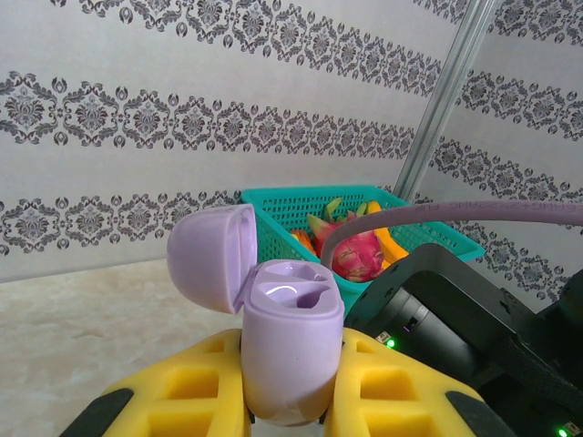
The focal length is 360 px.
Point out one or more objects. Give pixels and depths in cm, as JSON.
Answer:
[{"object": "lilac charging case", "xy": [282, 350], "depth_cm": 6.7}]

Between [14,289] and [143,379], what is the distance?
448 millimetres

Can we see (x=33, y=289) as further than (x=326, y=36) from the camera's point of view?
No

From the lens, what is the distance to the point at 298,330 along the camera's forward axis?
0.216 ft

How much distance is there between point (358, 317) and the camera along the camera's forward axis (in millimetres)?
193

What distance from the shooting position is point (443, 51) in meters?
0.688

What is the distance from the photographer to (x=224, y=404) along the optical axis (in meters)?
0.063

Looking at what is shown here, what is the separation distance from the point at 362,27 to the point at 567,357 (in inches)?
20.70

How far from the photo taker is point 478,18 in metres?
0.657

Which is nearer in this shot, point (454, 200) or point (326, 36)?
point (326, 36)

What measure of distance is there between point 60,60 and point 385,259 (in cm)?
51.9

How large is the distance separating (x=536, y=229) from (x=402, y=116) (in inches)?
12.65

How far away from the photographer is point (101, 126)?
402mm

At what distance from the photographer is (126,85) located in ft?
1.301

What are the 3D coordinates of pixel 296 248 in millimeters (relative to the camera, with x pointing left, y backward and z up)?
(-14, -443, -34)

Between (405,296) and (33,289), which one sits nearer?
(405,296)

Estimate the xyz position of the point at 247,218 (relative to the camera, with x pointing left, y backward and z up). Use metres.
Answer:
(0.010, -0.094, 0.001)

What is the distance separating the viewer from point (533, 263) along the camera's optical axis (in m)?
0.641
